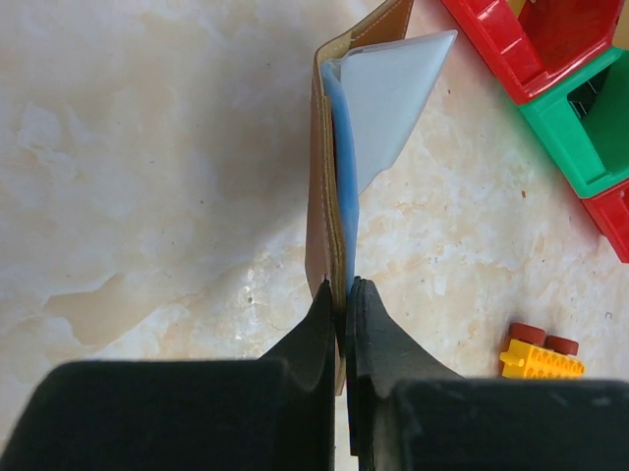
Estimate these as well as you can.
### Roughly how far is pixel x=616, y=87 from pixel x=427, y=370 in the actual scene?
Approximately 43.9 cm.

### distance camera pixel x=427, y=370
Approximately 7.7 cm.

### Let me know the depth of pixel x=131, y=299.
Approximately 20.0 cm.

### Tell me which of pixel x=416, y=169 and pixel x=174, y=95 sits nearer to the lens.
Pixel x=174, y=95.

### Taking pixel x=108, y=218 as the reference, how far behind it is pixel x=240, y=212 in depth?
Approximately 3.1 cm.

